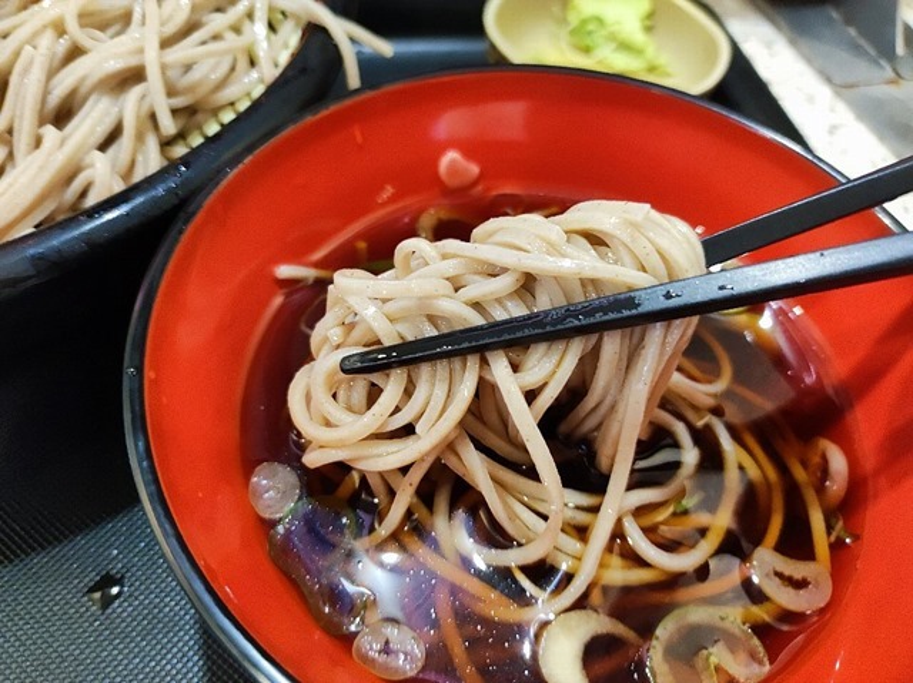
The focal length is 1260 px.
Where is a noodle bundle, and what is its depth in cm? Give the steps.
Position in the image: (504, 375)
Edges: (304, 458), (704, 267)
Apparent size = √((704 − 304)² + (458 − 267)²) = 443 px
Physical size ≈ 6.5 cm
Depth = focal length × physical size ÷ apparent size = 1260 × 6.5 ÷ 443 = 18.5 cm
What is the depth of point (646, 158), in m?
0.23
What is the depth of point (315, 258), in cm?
21.9
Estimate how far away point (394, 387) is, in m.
0.18
